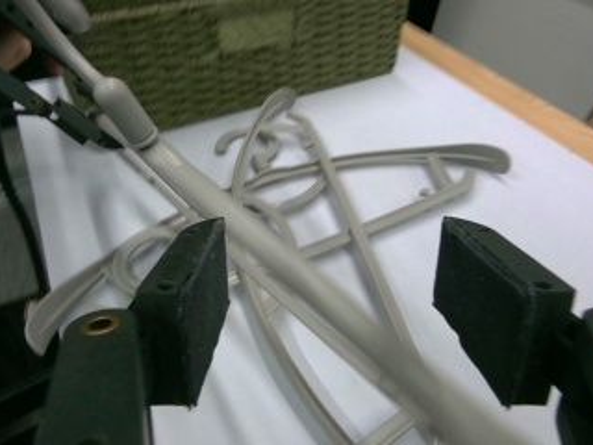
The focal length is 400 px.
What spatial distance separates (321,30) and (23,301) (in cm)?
42.3

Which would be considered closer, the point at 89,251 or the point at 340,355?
the point at 340,355

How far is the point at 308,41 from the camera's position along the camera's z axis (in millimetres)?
439

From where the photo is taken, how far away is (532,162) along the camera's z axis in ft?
1.324

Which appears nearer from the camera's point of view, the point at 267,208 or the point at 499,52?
the point at 267,208

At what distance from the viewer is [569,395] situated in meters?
0.069

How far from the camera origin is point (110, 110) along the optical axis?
21.6 centimetres

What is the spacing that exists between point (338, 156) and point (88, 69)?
23.2cm

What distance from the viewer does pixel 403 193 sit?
37.4 cm

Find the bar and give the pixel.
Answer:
(277, 269)

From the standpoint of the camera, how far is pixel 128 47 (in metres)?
0.362

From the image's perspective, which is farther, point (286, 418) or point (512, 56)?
point (512, 56)

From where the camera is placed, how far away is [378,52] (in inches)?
19.32

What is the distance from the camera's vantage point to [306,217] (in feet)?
1.156

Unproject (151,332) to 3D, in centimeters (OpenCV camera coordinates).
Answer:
(-2.5, 1.9, 7.0)

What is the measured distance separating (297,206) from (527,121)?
0.319 meters

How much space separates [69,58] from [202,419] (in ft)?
0.720

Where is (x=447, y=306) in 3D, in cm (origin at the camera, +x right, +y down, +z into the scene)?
(3.7, 2.1, 10.0)
